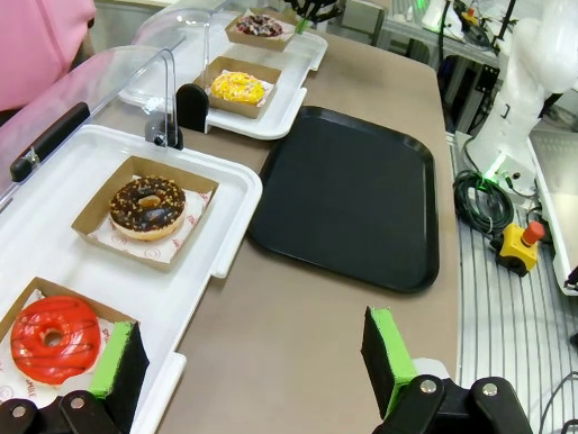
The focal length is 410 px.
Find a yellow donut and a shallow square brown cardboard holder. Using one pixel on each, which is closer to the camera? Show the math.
Yellow donut: pixel (232, 87), depth ≈ 68.5 cm
Shallow square brown cardboard holder: pixel (97, 213), depth ≈ 48.0 cm
Comparison: 48.0 < 68.5
Answer: shallow square brown cardboard holder
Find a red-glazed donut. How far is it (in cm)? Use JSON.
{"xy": [56, 331], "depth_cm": 35.7}
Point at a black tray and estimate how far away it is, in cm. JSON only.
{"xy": [346, 207], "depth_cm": 55.9}
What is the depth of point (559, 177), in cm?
79.0
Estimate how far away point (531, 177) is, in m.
0.796
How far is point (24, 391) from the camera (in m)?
0.329
